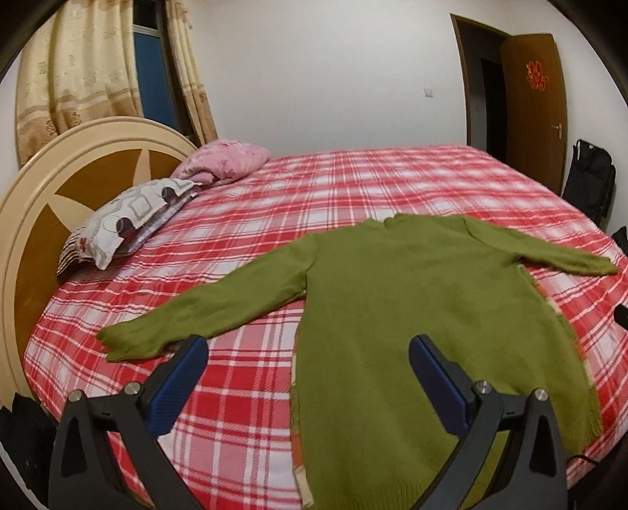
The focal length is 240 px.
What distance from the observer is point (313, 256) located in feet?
1.35

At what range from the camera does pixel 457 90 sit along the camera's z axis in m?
1.56

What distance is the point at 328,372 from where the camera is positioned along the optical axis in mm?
237

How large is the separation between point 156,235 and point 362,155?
102.8cm

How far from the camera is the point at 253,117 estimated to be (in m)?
1.80

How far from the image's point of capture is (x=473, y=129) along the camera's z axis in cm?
288.9

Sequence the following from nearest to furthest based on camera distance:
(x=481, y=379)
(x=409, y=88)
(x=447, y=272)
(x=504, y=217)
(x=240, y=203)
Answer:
1. (x=481, y=379)
2. (x=447, y=272)
3. (x=504, y=217)
4. (x=240, y=203)
5. (x=409, y=88)

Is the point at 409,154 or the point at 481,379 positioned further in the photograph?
the point at 409,154

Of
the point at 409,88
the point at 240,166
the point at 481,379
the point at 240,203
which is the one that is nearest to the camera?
the point at 481,379

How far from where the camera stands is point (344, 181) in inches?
30.36

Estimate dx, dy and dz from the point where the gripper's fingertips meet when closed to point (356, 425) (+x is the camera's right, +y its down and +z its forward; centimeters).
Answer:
(4.7, 11.5, 5.5)

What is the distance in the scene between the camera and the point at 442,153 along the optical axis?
104.6 centimetres

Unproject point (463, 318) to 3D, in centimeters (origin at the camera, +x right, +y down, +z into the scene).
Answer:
(19.8, 6.6, 25.1)

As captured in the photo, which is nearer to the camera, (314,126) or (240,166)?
(240,166)

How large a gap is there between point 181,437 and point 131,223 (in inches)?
24.69

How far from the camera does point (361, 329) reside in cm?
27.6

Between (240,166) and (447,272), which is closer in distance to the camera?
(447,272)

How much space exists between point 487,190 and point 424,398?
28.30 inches

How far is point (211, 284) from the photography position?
397mm

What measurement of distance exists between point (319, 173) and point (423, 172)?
16.01 inches

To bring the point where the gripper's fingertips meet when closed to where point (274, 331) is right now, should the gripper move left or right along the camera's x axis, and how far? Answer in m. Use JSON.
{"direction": "left", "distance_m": 0.041}

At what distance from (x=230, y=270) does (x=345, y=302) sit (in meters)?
0.23

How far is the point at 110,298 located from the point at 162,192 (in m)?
0.48

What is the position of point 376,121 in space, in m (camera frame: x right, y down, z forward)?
(0.642, -1.339, 1.855)

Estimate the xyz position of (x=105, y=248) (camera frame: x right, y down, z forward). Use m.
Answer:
(-0.520, -0.047, 0.456)

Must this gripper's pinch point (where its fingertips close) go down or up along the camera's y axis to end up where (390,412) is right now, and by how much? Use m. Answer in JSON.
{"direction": "down", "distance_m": 0.105}

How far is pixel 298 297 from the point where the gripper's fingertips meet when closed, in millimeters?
213
